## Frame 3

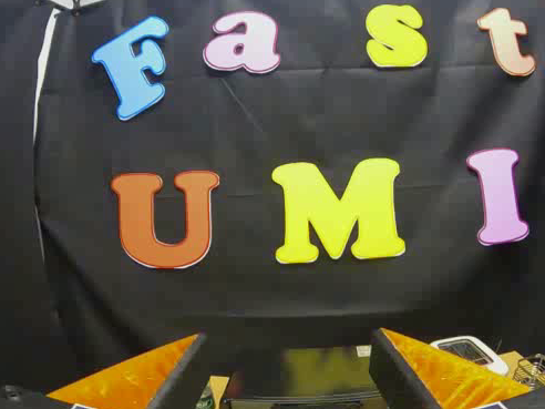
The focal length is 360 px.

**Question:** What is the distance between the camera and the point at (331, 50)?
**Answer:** Estimated at 0.865 m.

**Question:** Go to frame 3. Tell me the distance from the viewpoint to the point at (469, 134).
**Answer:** 0.829 m or so.

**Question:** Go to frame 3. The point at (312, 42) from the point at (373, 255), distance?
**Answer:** 0.662 m or so.

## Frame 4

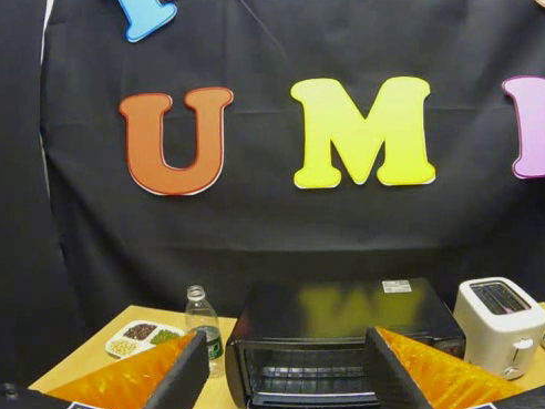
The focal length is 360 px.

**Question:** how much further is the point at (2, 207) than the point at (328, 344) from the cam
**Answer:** The point at (2, 207) sits 0.291 m further back.

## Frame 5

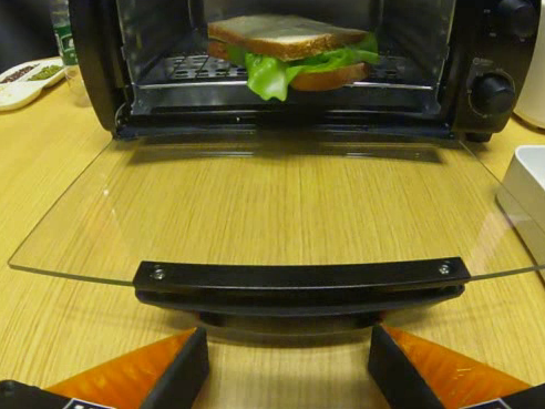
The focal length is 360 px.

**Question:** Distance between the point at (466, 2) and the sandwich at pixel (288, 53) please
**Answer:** Around 0.134 m, point to point.

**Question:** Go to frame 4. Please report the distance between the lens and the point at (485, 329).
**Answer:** It's roughly 0.447 m from the lens.

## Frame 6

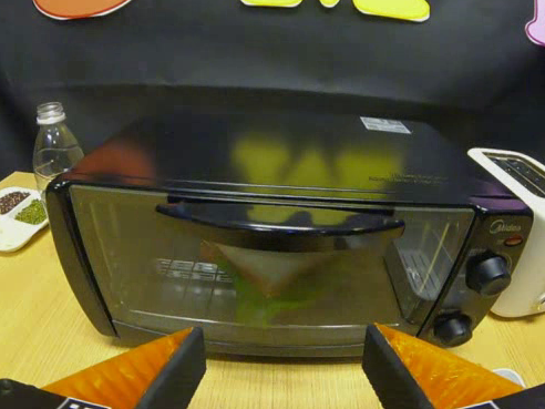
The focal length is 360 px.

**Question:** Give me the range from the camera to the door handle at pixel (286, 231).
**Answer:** Somewhere near 0.178 m.

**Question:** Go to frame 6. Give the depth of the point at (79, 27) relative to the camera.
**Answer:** I'd estimate 0.483 m.

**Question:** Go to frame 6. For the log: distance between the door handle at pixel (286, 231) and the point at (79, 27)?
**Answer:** Somewhere around 0.593 m.

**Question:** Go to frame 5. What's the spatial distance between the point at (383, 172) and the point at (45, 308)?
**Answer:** About 0.245 m.

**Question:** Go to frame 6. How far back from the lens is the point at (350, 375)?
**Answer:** 0.272 m or so.

